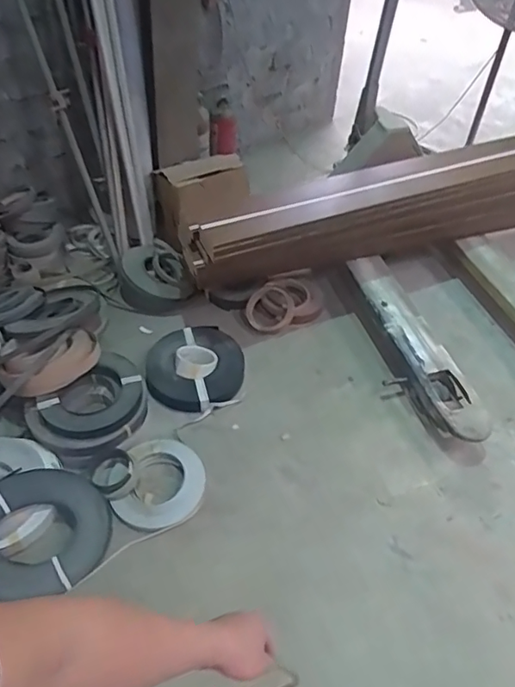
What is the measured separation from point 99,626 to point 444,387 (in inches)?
64.68

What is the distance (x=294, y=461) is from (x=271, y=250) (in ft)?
2.417

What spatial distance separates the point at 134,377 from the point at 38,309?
0.499m

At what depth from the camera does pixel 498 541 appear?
1.536 metres

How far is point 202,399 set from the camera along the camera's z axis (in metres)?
1.821

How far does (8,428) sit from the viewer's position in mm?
1754

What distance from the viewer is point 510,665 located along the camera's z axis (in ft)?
4.403

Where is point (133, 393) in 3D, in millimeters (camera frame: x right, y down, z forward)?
(-400, 163, 1700)

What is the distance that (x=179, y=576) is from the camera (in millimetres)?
1441

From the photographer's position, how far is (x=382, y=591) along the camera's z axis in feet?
4.792

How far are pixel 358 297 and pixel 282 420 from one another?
2.113 ft

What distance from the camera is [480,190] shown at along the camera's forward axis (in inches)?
84.19

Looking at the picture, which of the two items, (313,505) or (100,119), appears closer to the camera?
(313,505)

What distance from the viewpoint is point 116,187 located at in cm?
207.0

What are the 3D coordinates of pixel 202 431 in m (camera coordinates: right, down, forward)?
(-0.184, 0.297, 1.766)

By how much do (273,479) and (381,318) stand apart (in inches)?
29.75

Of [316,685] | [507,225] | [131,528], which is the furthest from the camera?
[507,225]

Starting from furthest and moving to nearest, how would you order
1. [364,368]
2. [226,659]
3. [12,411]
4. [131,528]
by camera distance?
1. [364,368]
2. [12,411]
3. [131,528]
4. [226,659]

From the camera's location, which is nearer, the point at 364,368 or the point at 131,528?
the point at 131,528

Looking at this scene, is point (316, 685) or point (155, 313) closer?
point (316, 685)

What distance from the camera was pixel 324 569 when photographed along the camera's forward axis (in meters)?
1.493

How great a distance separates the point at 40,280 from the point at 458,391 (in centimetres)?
173.8

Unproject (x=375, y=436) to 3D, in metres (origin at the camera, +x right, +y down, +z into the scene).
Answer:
(0.392, 0.309, 1.751)
